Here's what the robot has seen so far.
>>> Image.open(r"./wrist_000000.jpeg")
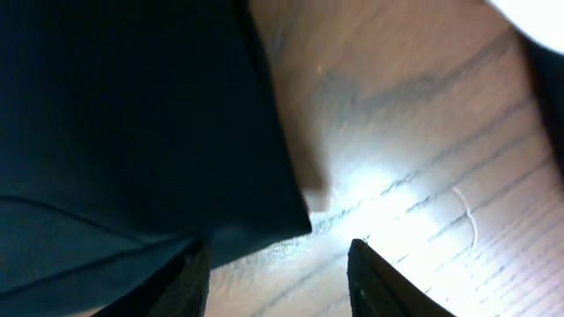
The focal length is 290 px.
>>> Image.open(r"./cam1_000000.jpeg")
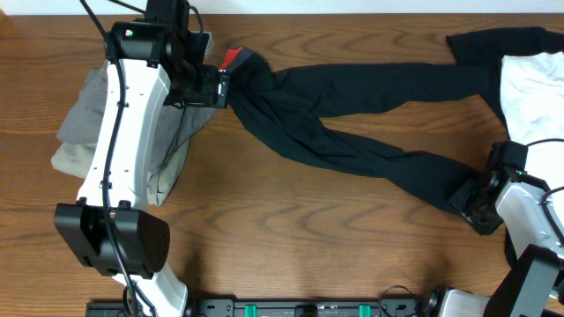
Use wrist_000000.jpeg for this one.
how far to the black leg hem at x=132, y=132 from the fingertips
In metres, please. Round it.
0.07
